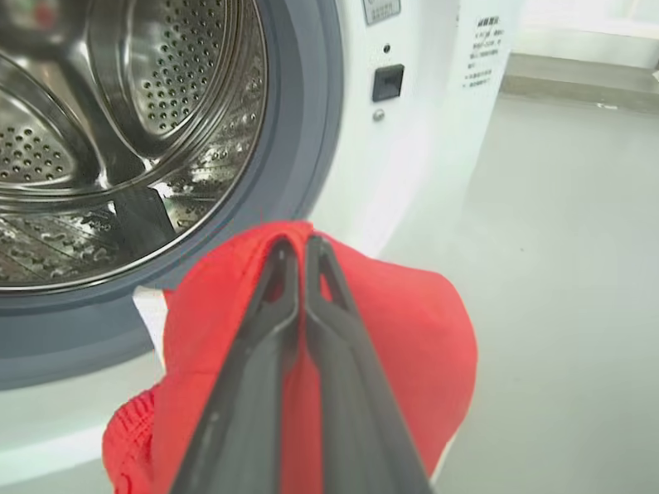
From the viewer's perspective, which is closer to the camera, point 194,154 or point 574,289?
point 194,154

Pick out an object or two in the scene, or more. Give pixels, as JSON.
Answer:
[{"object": "red cloth", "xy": [413, 344]}]

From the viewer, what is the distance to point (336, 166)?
0.298 meters

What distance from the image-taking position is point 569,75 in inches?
58.14

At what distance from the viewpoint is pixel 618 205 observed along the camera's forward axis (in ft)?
3.214

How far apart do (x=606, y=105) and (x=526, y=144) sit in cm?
46.6

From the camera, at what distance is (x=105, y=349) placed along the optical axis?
0.950 feet

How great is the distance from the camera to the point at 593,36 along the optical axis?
1.652 meters

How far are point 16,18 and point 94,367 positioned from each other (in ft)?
1.366

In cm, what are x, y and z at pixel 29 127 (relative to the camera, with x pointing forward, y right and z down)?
(50.8, -39.7, -15.8)

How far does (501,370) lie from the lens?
660 millimetres

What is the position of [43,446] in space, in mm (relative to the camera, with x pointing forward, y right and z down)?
(307, -220, 154)

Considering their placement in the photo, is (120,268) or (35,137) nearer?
(120,268)

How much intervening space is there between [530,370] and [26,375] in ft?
2.171

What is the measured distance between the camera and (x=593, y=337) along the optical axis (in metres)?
0.707

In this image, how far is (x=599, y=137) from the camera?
3.998 feet

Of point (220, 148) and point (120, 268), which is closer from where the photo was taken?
point (120, 268)

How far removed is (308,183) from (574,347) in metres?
0.616
